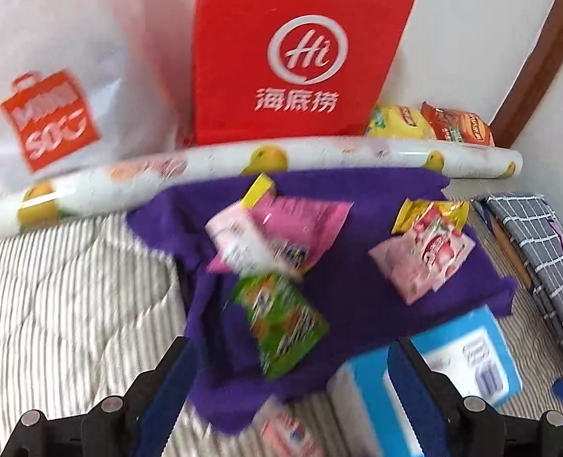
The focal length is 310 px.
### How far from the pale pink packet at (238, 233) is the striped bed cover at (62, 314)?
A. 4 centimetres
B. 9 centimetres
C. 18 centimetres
C.

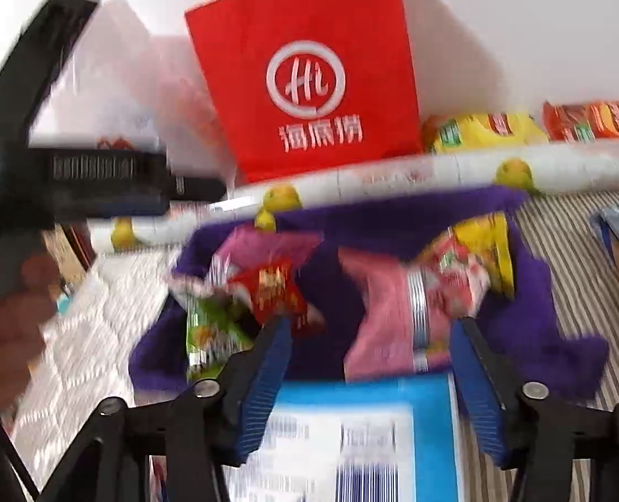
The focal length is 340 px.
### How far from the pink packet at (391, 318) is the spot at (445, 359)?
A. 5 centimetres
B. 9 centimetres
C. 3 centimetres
A.

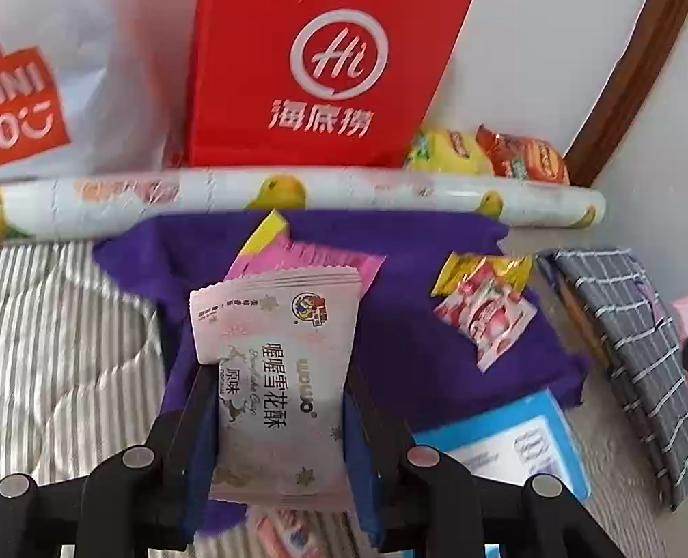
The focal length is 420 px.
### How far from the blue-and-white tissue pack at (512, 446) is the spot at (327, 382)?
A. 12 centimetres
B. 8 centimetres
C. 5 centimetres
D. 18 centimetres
D.

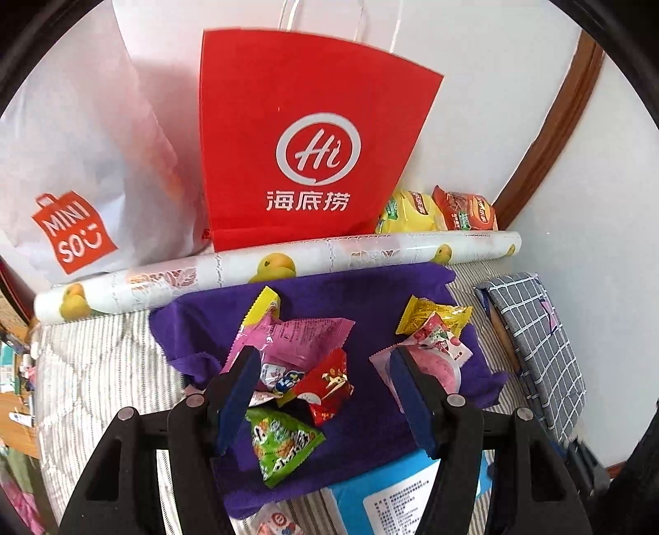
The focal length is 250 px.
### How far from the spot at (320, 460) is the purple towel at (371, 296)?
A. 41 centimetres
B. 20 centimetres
B.

